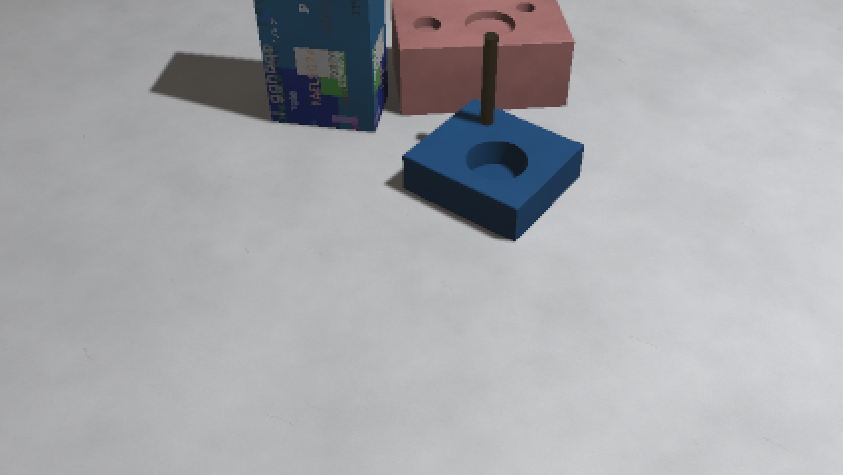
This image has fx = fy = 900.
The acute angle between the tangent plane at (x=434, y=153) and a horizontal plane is 0°.
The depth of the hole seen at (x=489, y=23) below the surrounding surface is 0.005 m.
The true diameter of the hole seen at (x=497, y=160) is 0.031 m.
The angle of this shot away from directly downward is 47°.
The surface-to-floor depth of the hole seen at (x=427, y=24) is 0.006 m.
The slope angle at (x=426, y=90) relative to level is 90°.
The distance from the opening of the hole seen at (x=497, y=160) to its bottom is 0.015 m.
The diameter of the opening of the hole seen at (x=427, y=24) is 0.016 m.
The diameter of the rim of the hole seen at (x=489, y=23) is 0.028 m.
